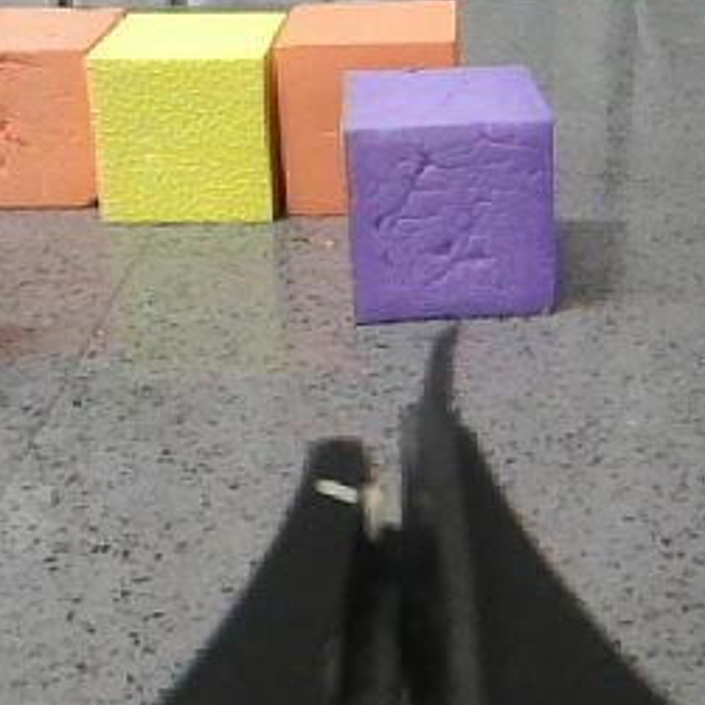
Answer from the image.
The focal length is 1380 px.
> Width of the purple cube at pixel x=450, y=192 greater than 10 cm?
no
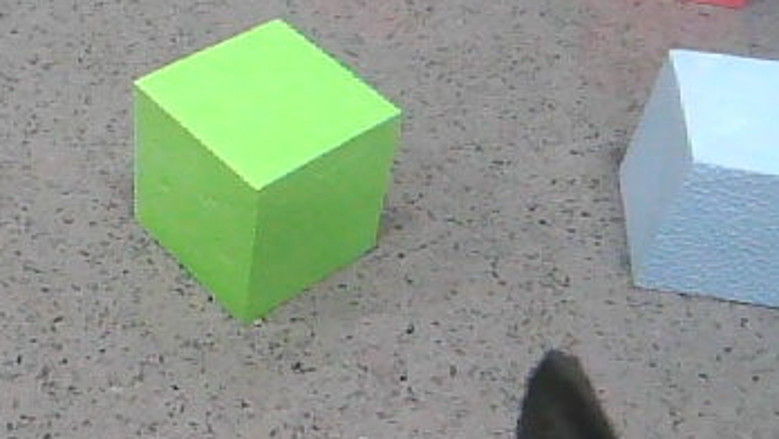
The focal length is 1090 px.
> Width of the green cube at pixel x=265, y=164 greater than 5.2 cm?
yes
